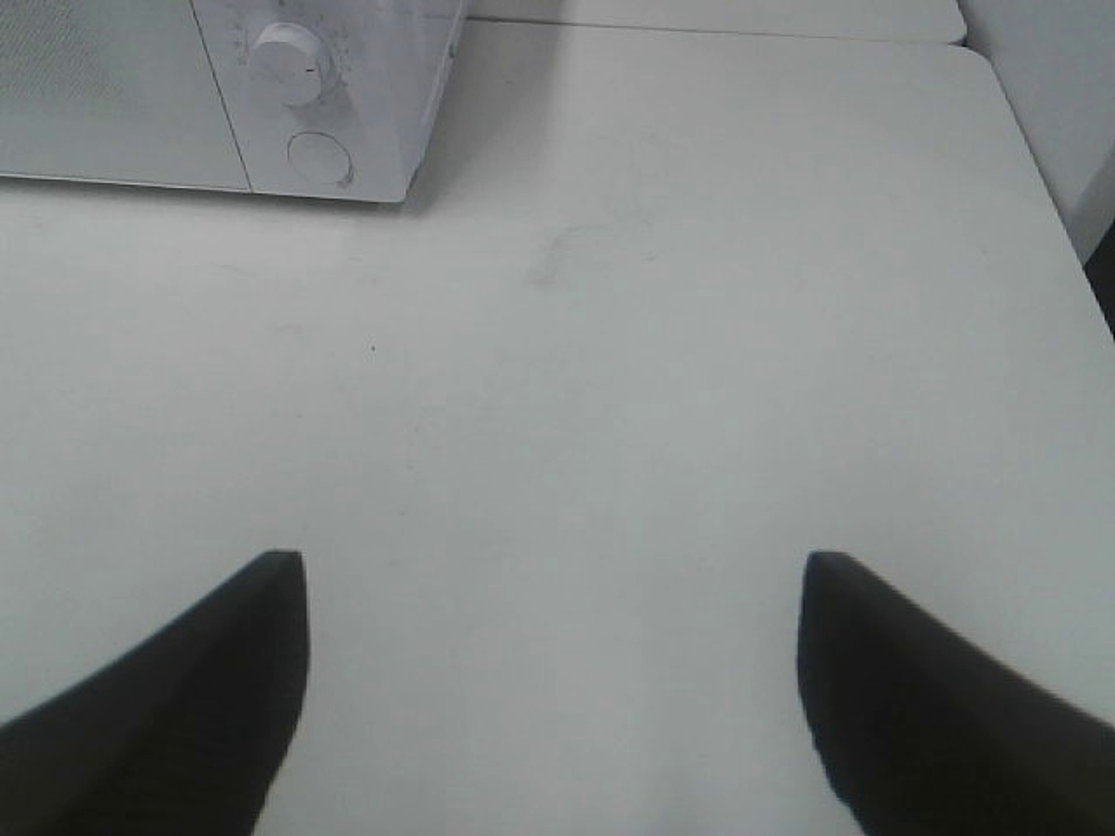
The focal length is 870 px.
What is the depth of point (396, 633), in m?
0.369
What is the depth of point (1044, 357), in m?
0.474
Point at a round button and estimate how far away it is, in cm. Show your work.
Location: (291, 70)
Opposite edges: (250, 64), (333, 64)
Size in pixels = 333 - 250 = 83 px
True size ~ 4.0 cm
Distance = focal length * true size / size in pixels = 870 * 4.0 / 83 = 41.9 cm
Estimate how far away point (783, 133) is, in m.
0.601
